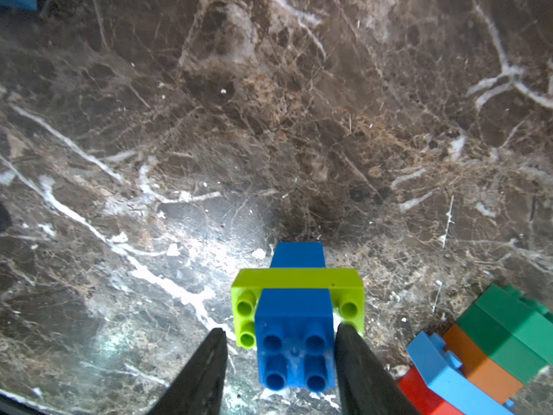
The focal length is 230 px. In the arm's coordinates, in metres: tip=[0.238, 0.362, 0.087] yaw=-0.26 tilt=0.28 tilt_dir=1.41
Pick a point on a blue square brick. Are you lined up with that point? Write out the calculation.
Blue square brick: pixel (293, 313)
Where the gripper would land: (283, 338)
Offset right in the image ≈ 0.004 m
Offset up in the image ≈ 0.011 m
Image right, in the arm's axes = (cos(yaw), sin(yaw)) = (cos(-0.26), sin(-0.26)) = (0.966, -0.257)
Image up, in the arm's axes = (-sin(yaw), cos(yaw)) = (0.257, 0.966)
Move = offset right × image right + offset up × image up = 0.004 × (0.966, -0.257) + 0.011 × (0.257, 0.966) = (0.007, 0.010) m
Target = tip + move = (0.238, 0.362) + (0.007, 0.010) = (0.245, 0.372) m
Distance to move = √(0.007² + 0.010²) = 0.012 m
Lined up (within 0.02 m)? 0.012 < 0.02, so yes
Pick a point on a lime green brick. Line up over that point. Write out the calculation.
Lime green brick: pixel (339, 280)
Where the gripper would land: (283, 338)
Offset right in the image ≈ 0.026 m
Offset up in the image ≈ 0.014 m
Image right, in the arm's axes = (cos(yaw), sin(yaw)) = (cos(-0.26), sin(-0.26)) = (0.966, -0.257)
Image up, in the arm's axes = (-sin(yaw), cos(yaw)) = (0.257, 0.966)
Move = offset right × image right + offset up × image up = 0.026 × (0.966, -0.257) + 0.014 × (0.257, 0.966) = (0.029, 0.007) m
Target = tip + move = (0.238, 0.362) + (0.029, 0.007) = (0.267, 0.369) m
Distance to move = √(0.029² + 0.007²) = 0.030 m
Lined up before moving (within 0.02 m)? 0.030 ≥ 0.02, so no
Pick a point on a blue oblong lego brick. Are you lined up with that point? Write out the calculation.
Blue oblong lego brick: pixel (445, 381)
Where the gripper would land: (283, 338)
Offset right in the image ≈ 0.104 m
Offset up in the image ≈ -0.063 m
Image right, in the arm's axes = (cos(yaw), sin(yaw)) = (cos(-0.26), sin(-0.26)) = (0.966, -0.257)
Image up, in the arm's axes = (-sin(yaw), cos(yaw)) = (0.257, 0.966)
Move = offset right × image right + offset up × image up = 0.104 × (0.966, -0.257) + (-0.063) × (0.257, 0.966) = (0.084, -0.088) m
Target = tip + move = (0.238, 0.362) + (0.084, -0.088) = (0.322, 0.274) m
Distance to move = √(0.084² + (-0.088)²) = 0.122 m
Lined up (within 0.02 m)? 0.122 ≥ 0.02, so no
